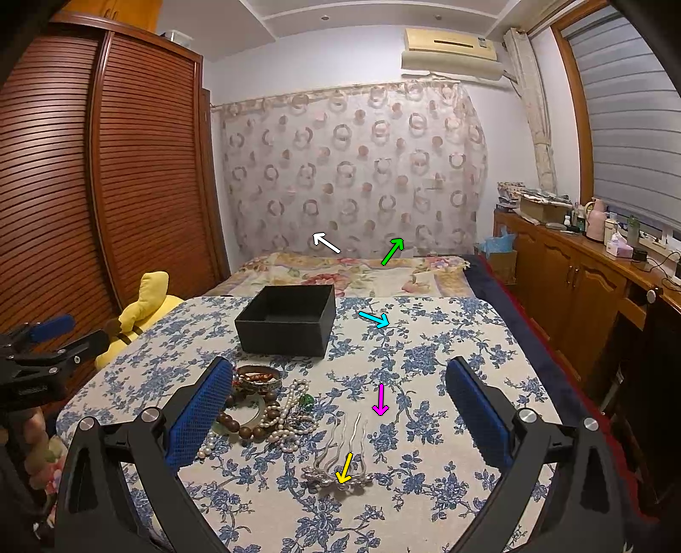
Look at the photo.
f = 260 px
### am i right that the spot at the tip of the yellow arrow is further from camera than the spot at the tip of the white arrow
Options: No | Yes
No

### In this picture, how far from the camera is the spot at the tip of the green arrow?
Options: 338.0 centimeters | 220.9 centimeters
220.9 centimeters

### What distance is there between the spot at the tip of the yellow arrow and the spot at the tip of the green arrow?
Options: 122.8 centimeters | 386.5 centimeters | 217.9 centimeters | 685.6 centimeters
217.9 centimeters

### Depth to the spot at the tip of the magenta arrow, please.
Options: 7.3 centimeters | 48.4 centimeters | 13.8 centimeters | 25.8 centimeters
25.8 centimeters

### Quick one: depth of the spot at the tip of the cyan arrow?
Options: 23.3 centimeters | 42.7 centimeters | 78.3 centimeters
42.7 centimeters

